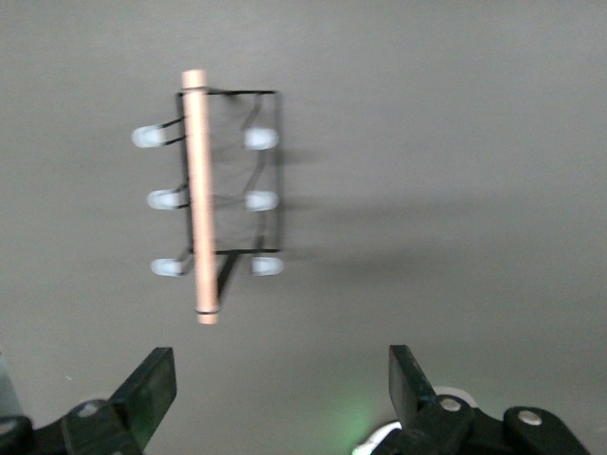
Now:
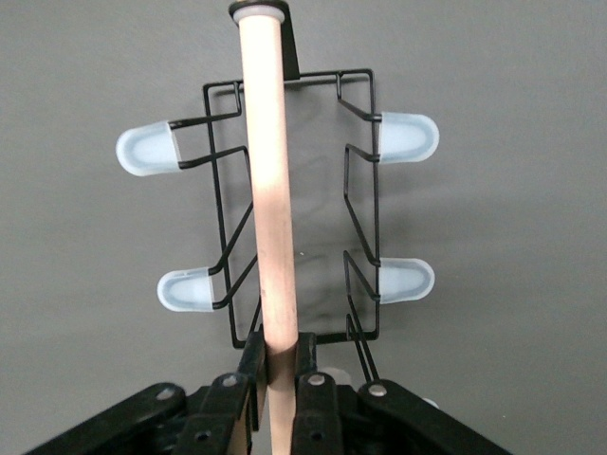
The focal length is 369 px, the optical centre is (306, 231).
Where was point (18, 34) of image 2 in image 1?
[58, 34]
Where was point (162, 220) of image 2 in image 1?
[142, 164]
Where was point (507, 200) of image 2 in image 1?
[357, 176]
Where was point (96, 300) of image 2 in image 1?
[94, 211]
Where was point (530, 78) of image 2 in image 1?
[374, 104]
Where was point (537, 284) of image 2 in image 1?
[372, 231]
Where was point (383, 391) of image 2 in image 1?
on the gripper
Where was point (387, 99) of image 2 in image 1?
[288, 106]
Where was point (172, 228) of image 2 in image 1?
[148, 170]
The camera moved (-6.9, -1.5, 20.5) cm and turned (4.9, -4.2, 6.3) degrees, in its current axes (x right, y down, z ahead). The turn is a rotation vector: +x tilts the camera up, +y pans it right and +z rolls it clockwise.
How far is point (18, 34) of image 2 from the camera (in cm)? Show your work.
Match in image 1: (58, 34)
Lens distortion: small
With the camera's turn undone = (58, 34) rotated by (-4.9, 4.2, -6.3) degrees = (87, 105)
Disparity in y = 105 - 34 = 71 px
Pixels from centre = 105 - 231 = -126 px
Depth = (focal length * move down - pixels from centre * move ahead) / disparity = (369 * (-1.5) - (-126) * 20.5) / 71 = (-553.5 - (-2583)) / 71 = 2029.5 / 71 = 28.6 cm
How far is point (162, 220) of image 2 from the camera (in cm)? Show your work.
Match in image 1: (142, 164)
Lens distortion: small
With the camera's turn undone = (142, 164) rotated by (-4.9, 4.2, -6.3) degrees = (170, 214)
Disparity in x = 170 - 162 = 8 px, too small to triangulate
Estimated depth: about 32.1 cm
